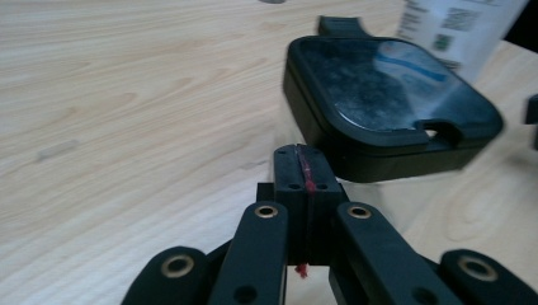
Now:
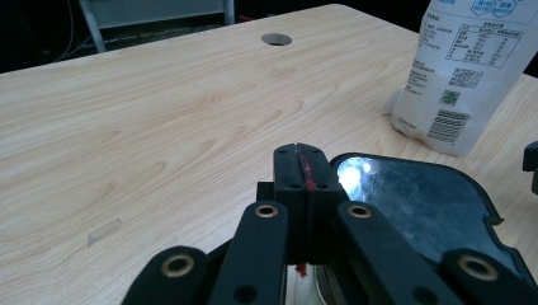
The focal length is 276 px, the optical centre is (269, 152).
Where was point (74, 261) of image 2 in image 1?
[18, 174]
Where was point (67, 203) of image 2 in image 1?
[20, 122]
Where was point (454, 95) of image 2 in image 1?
[447, 40]
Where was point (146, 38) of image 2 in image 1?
hidden
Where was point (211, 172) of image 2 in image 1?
[183, 106]
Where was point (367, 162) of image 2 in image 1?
moved
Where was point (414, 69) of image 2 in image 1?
[406, 10]
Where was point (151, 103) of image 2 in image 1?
[128, 41]
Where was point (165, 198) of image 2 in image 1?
[130, 125]
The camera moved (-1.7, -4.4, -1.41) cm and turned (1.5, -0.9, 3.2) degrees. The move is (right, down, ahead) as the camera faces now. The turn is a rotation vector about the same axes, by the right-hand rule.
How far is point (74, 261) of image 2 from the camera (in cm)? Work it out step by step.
Same point in image 1: (18, 174)
Lens distortion: small
Without the rotation = (18, 174) rotated by (-1.5, 0.9, -3.2) degrees = (27, 195)
Disparity in y = 195 - 261 = -66 px
Pixels from centre = 195 - 152 = 43 px
Depth = (focal length · move down - pixels from centre · move ahead) / disparity = (276 · (-4.4) - 43 · (-1.41)) / (-66) = (-1214.4 - (-60.63)) / (-66) = -1153.77 / (-66) = 17.5 cm
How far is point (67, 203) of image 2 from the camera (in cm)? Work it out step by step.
Same point in image 1: (20, 122)
Lens distortion: small
Without the rotation = (20, 122) rotated by (-1.5, 0.9, -3.2) degrees = (27, 143)
Disparity in y = 143 - 203 = -60 px
Pixels from centre = 143 - 152 = -9 px
Depth = (focal length · move down - pixels from centre · move ahead) / disparity = (276 · (-4.4) - (-9) · (-1.41)) / (-60) = (-1214.4 - 12.69) / (-60) = -1227.09 / (-60) = 20.5 cm
